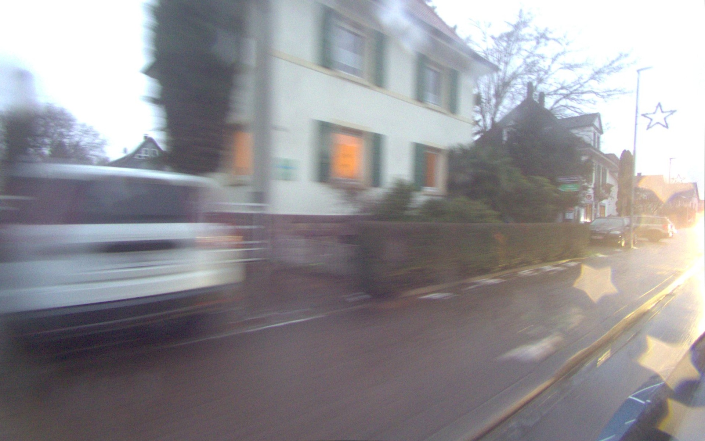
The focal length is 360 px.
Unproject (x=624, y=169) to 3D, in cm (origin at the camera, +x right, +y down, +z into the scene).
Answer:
(2731, -440, 3598)

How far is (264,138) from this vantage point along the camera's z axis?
8777mm

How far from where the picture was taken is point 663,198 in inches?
1546

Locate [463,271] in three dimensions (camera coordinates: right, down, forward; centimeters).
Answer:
(225, 103, 711)

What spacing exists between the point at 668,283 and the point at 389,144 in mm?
7411

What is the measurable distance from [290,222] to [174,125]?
3.23 metres

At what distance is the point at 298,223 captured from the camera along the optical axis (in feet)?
29.9

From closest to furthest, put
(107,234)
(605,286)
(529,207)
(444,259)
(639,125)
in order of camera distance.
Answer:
(107,234), (444,259), (605,286), (529,207), (639,125)

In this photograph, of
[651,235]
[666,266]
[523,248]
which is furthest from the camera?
[651,235]

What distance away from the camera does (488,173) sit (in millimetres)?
13142

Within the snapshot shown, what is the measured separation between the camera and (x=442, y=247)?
20.9 ft

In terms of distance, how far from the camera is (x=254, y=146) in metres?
9.31

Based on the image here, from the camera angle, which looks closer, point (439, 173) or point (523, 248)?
point (523, 248)

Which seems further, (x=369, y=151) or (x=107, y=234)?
(x=369, y=151)

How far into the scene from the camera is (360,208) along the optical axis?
9.09 m

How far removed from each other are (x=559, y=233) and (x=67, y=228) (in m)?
11.2

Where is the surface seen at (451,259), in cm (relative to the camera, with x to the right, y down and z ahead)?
(188, 74, 659)

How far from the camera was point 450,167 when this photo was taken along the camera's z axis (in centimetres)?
1344

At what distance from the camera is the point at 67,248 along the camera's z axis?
267 centimetres

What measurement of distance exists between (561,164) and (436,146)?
8752 millimetres

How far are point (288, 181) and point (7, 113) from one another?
9989 mm

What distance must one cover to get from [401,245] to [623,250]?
14.3 metres

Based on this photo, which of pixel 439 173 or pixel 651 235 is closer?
pixel 439 173
